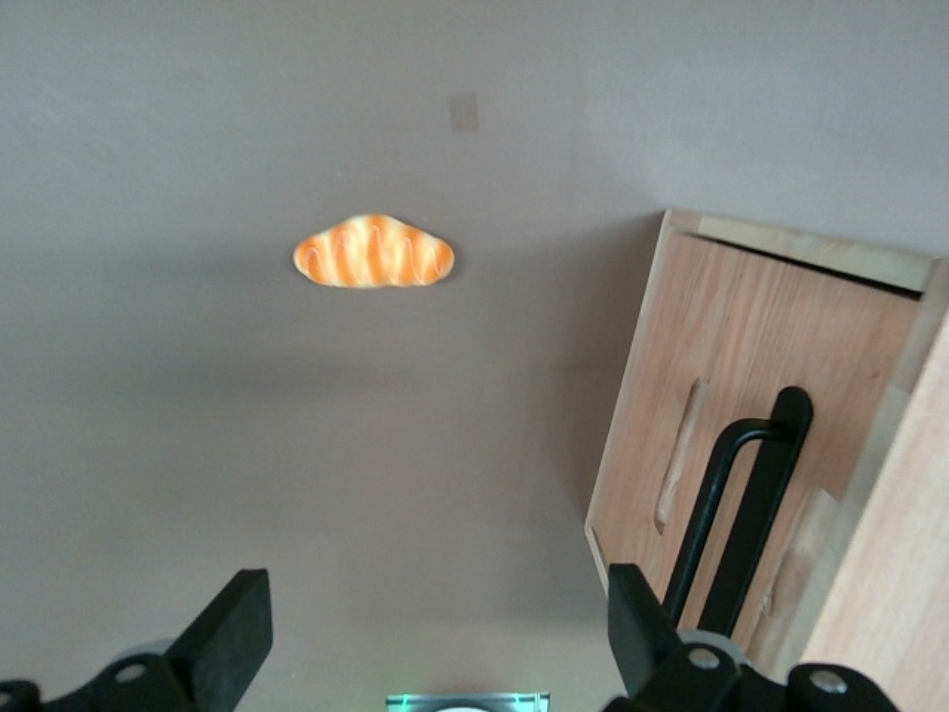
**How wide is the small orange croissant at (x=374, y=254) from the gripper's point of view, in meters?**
It measures about 0.061 meters.

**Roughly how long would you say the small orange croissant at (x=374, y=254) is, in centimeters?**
13.6 centimeters or so.

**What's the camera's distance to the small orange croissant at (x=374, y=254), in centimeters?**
The depth is 48.4 centimeters.

